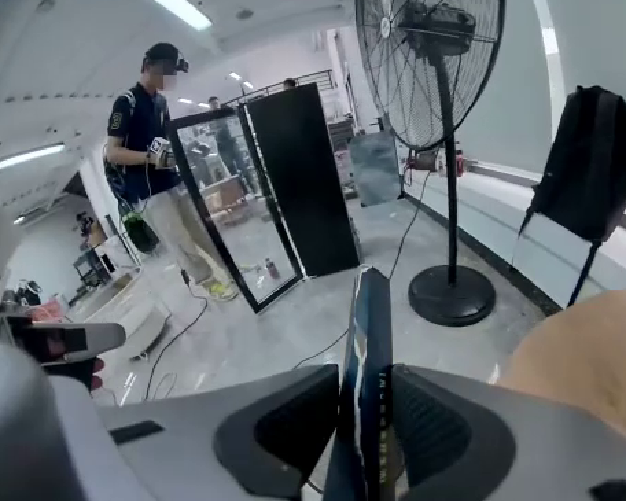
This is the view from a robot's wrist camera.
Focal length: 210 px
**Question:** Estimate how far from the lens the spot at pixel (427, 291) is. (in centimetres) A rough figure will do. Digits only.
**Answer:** 82

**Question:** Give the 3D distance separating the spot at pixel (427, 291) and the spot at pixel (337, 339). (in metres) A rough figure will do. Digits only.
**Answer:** 0.46

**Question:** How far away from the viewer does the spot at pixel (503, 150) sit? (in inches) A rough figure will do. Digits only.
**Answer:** 29

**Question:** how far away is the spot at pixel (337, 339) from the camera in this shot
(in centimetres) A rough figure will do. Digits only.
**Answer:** 83

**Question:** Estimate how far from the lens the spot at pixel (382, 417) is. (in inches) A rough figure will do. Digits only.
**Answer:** 3

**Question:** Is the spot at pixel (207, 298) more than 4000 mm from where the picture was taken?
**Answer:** no

